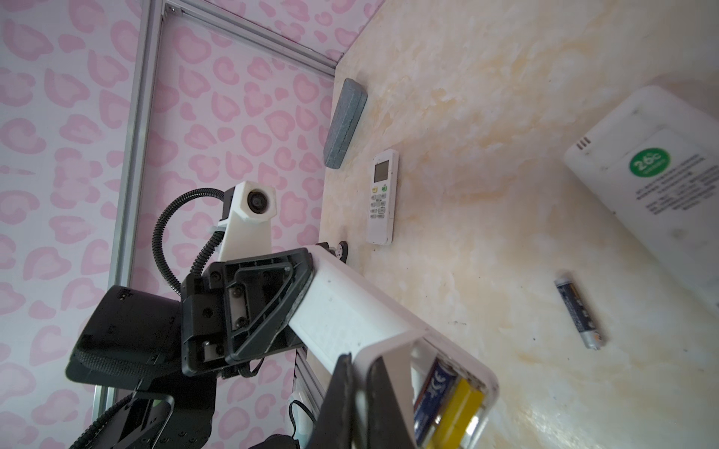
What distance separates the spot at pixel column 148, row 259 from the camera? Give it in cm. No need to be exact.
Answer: approx. 54 centimeters
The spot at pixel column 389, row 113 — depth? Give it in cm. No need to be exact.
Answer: approx. 40 centimeters
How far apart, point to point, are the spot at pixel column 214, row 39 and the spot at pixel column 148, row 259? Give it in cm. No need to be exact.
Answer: approx. 49 centimeters
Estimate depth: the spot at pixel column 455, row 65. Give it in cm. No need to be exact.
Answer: approx. 29 centimeters
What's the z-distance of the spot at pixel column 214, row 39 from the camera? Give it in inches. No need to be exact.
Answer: approx. 23 inches
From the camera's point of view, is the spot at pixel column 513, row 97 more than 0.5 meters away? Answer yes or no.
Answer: no
